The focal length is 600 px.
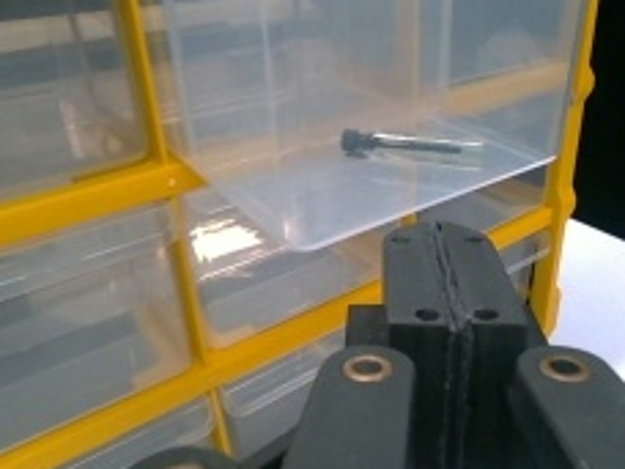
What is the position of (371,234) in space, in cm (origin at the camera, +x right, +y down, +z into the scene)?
(3.1, 0.0, 30.5)

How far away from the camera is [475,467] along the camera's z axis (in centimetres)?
8.3

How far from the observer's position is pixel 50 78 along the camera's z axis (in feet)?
0.645

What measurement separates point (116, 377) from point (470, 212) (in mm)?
208

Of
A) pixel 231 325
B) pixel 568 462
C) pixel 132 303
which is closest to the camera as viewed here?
pixel 568 462

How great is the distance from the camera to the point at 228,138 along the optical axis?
0.580 ft

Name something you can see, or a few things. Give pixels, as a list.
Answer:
- drawer [379,72]
- small dark bolt [404,143]

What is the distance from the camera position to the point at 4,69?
0.188m

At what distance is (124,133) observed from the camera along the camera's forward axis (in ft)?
0.708

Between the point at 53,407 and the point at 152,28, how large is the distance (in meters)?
0.147

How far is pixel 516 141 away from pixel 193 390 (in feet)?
0.560

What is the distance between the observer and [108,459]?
9.87 inches

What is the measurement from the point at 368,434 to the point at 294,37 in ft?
0.359

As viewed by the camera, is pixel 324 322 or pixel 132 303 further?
pixel 324 322

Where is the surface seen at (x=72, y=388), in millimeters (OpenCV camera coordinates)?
(-92, 60, 240)

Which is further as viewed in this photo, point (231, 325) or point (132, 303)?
point (231, 325)

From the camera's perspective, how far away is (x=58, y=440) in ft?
0.785

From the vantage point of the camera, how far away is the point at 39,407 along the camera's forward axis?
0.773 ft
